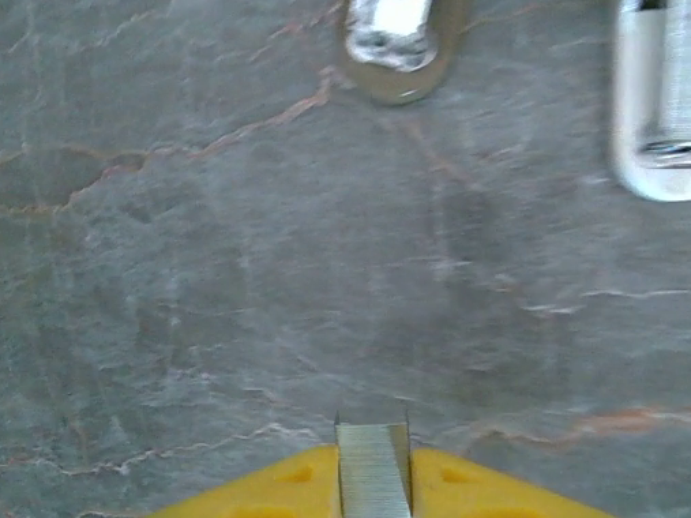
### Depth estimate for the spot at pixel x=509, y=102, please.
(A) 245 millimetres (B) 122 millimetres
(B) 122 millimetres

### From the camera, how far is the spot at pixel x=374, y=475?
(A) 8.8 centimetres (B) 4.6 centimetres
(A) 8.8 centimetres

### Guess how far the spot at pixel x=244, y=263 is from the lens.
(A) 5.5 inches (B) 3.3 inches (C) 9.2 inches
(A) 5.5 inches

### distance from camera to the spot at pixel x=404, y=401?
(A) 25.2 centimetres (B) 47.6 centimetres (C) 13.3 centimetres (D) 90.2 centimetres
(C) 13.3 centimetres

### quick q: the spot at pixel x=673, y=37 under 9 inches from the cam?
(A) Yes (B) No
(A) Yes

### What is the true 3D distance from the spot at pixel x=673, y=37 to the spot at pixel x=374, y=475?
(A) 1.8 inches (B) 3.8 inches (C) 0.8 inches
(B) 3.8 inches

